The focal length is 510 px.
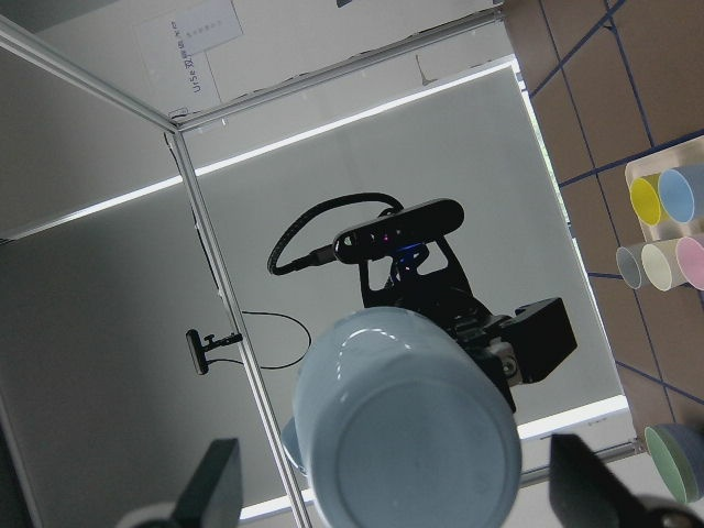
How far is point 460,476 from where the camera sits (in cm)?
16.2

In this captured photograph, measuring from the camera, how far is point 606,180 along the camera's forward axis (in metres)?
1.052

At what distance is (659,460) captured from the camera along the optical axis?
1027 millimetres

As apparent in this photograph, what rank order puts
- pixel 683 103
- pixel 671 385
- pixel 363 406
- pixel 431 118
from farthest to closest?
pixel 431 118, pixel 671 385, pixel 683 103, pixel 363 406

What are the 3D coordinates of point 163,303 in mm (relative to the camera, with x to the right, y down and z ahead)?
(-960, 196, 2575)

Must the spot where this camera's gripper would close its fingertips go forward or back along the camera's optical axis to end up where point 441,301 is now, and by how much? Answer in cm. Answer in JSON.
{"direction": "forward", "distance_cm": 15.0}

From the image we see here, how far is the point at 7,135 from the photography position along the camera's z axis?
8.512 ft

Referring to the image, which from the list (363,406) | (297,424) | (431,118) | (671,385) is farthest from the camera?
(431,118)

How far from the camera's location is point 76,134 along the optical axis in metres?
2.568

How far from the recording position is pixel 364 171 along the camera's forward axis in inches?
97.44

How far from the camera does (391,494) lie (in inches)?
6.40

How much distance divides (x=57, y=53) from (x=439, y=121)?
1.862m

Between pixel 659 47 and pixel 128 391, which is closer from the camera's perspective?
pixel 659 47

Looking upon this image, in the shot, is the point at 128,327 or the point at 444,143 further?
the point at 128,327

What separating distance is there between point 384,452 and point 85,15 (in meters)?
3.015

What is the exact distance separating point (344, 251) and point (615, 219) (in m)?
0.918

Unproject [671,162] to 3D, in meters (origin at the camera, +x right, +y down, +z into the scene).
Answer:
(0.501, -0.161, 0.805)

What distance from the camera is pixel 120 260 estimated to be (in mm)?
2583

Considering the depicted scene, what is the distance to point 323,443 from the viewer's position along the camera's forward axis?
160 mm

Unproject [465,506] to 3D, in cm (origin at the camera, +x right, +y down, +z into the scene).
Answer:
(3.5, 7.7, 16.2)

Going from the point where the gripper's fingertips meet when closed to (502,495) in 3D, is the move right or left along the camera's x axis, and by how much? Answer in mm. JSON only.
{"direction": "right", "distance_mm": 35}

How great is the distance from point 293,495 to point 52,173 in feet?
6.924

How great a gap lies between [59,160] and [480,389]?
2919 millimetres

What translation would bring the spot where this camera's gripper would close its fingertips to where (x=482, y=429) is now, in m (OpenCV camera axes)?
(0.028, -0.006, 0.000)

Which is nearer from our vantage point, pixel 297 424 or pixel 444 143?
pixel 297 424

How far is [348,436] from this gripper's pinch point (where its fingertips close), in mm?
14

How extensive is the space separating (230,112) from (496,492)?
4.447 ft
